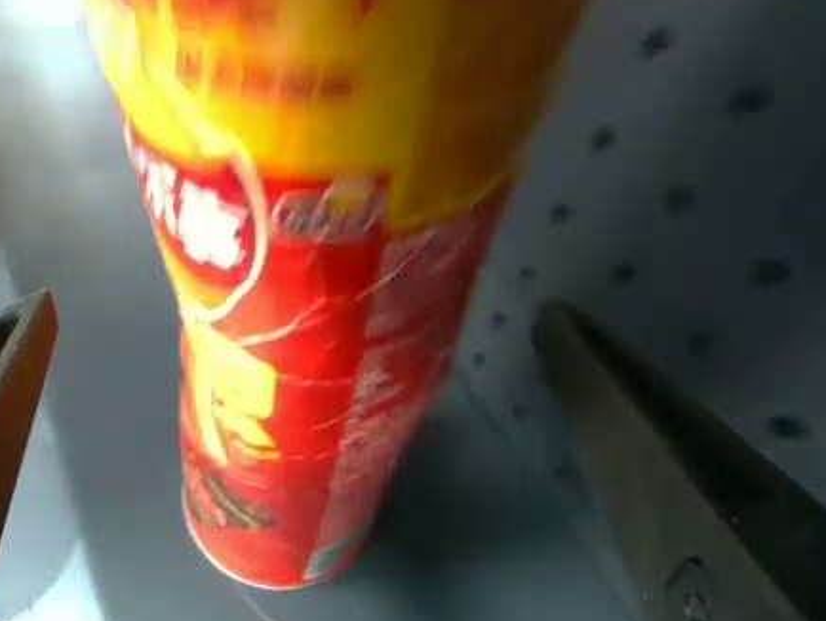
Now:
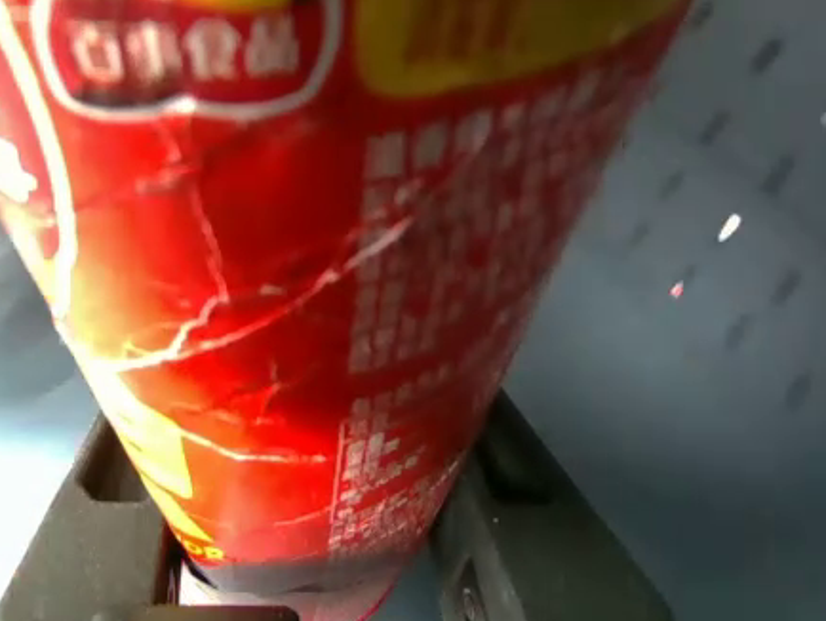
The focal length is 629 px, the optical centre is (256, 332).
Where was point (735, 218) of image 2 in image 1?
hidden
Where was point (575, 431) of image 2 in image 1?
[416, 576]
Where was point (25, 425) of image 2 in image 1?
out of view
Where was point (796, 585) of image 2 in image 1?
out of view
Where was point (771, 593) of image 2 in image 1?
out of view
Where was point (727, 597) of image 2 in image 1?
out of view
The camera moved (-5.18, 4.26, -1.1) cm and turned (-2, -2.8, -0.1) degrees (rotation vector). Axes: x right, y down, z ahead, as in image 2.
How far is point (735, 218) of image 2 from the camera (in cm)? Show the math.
In image 1: hidden, so can't triangulate
Estimated depth ~ 20.7 cm
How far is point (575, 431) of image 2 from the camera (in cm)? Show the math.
In image 1: (416, 576)
Lens distortion: small
With the camera's turn undone = (416, 576) rotated by (2, 2.8, 0.1) degrees = (446, 554)
Shift in x = 446 - 575 = -129 px
Pixels from centre = 446 - 256 = 190 px
Depth = (focal length * move right - pixels from centre * move ahead) / shift = (629 * (-5.18) - 190 * (-1.1)) / (-129) = (-3258.22 - (-209)) / (-129) = -3049.22 / (-129) = 23.6 cm
